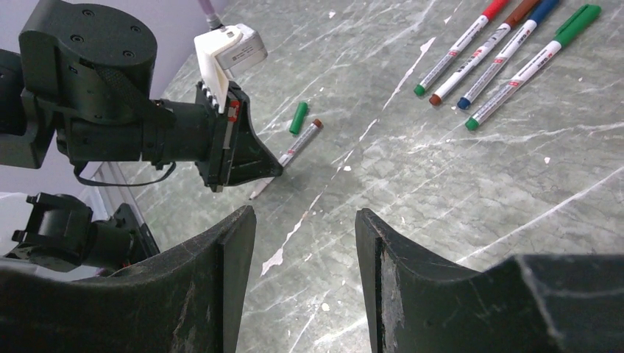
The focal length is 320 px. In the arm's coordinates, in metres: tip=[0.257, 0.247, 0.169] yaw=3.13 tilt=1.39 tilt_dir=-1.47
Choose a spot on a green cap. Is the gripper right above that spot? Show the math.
Green cap: at (583, 18)
Spot straight below the gripper: (409, 274)
Gap right in the picture ≈ 0.180 m
Gap up in the picture ≈ 0.189 m
Picture right, in the arm's axes = (cos(yaw), sin(yaw)) = (cos(3.13), sin(3.13)) = (-1.000, 0.012)
Picture up, in the arm's axes = (-sin(yaw), cos(yaw)) = (-0.012, -1.000)
Move = gap right × picture right + gap up × picture up = 0.180 × (-1.000, 0.012) + 0.189 × (-0.012, -1.000) = (-0.182, -0.187) m
Goal = tip + move = (0.257, 0.247) + (-0.182, -0.187) = (0.075, 0.060) m
Length of the move = √((-0.182)² + (-0.187)²) = 0.261 m
Lined up (within 0.02 m)? 0.261 ≥ 0.02, so no
